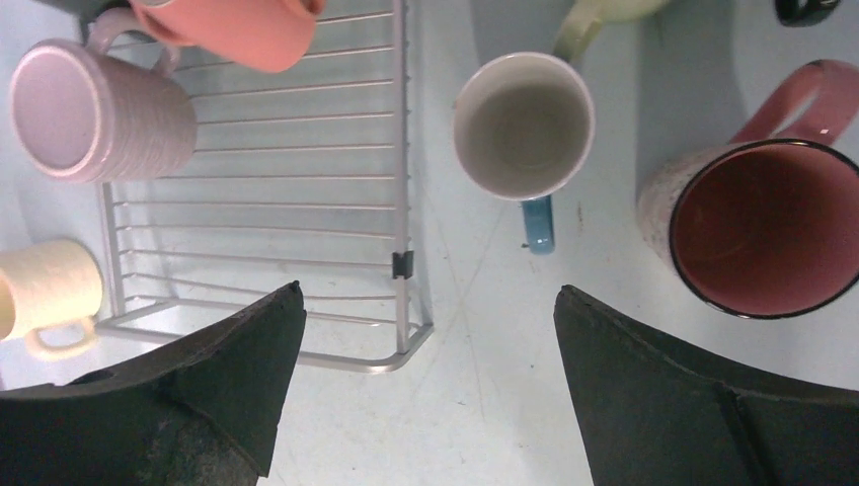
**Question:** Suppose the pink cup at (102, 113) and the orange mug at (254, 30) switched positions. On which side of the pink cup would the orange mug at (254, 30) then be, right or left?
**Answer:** left

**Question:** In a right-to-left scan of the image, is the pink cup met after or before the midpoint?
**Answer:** after

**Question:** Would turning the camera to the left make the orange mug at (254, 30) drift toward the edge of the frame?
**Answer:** no

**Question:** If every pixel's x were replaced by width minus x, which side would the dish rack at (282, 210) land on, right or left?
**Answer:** right

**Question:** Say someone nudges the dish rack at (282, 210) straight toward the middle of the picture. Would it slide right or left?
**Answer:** right

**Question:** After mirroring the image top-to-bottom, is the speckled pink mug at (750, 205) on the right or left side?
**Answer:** right

